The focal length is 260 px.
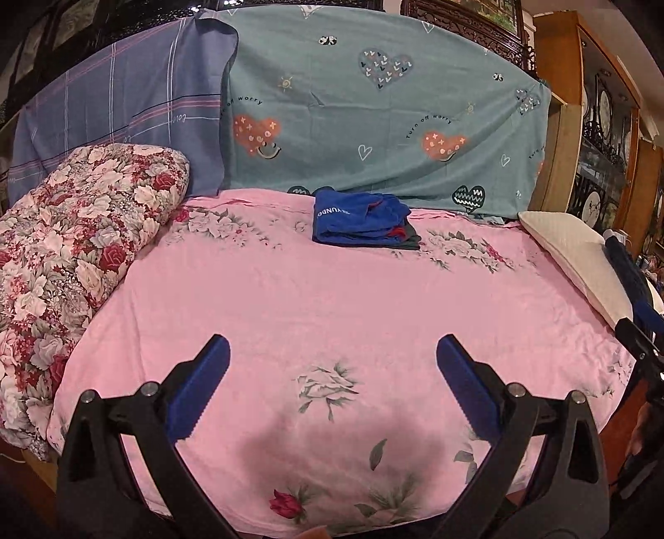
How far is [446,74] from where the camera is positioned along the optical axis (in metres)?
0.59

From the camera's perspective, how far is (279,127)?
674 millimetres

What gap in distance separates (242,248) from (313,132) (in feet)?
1.36

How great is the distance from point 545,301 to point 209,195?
40.20 inches

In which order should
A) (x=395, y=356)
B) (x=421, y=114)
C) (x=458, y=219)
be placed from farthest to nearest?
(x=458, y=219) → (x=421, y=114) → (x=395, y=356)

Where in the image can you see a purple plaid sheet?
[125,116]

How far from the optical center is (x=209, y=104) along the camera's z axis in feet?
1.85

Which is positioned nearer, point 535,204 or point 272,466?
point 272,466

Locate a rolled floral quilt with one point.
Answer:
[71,249]

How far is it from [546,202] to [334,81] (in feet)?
3.52

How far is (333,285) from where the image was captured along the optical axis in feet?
1.57

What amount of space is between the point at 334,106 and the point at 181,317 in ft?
2.20

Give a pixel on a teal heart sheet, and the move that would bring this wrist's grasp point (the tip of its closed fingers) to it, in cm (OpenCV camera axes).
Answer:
[374,116], offset (12.9, -47.7, 54.0)

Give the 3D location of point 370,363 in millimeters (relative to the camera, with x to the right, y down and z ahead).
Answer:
(55, 140, 334)

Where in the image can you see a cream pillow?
[581,265]

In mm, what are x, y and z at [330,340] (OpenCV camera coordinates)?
(-2, 114, 367)

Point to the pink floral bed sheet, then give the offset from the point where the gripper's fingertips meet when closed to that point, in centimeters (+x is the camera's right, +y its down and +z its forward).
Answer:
[332,299], offset (0.2, 2.8, 31.7)

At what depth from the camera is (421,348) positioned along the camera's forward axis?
36.1 centimetres

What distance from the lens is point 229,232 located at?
597mm

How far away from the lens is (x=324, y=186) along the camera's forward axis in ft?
2.56

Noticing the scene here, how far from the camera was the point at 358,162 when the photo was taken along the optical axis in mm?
750

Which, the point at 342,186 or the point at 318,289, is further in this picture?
the point at 342,186
